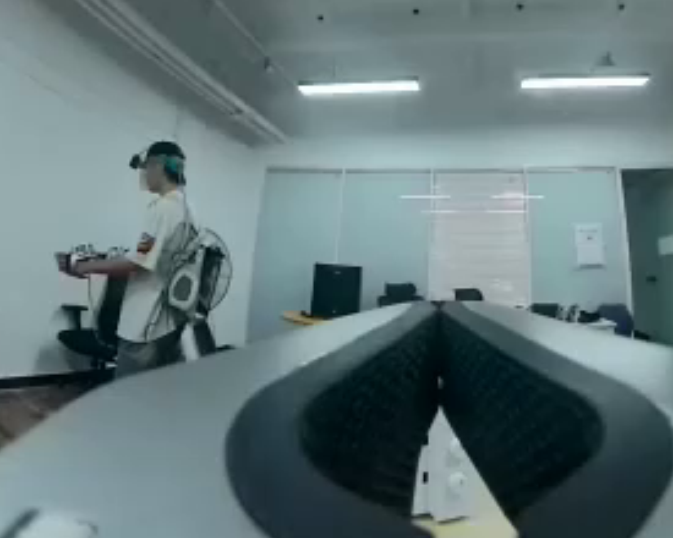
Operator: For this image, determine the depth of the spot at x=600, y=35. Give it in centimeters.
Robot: 268.6
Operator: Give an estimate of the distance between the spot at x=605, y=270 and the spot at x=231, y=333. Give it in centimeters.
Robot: 437.2
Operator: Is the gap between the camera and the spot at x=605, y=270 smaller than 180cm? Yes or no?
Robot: no
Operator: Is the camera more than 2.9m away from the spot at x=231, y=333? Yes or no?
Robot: yes
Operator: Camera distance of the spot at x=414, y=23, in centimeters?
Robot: 321.3
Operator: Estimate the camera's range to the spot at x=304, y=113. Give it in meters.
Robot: 4.736
